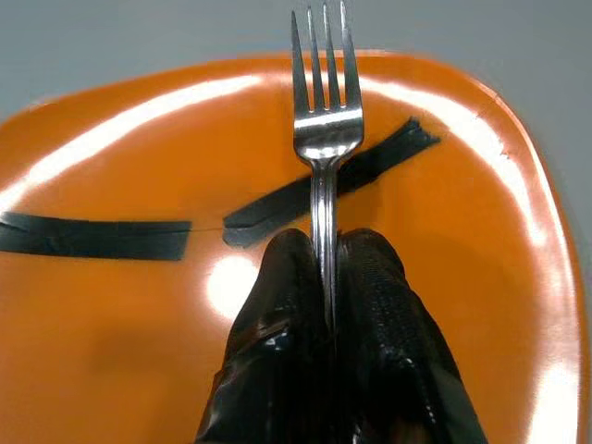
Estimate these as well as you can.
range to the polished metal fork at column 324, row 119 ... 0.113 metres
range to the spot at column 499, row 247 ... 0.122 metres
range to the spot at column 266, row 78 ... 0.157 metres
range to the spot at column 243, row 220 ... 0.139 metres
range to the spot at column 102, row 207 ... 0.149 metres
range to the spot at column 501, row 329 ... 0.109 metres
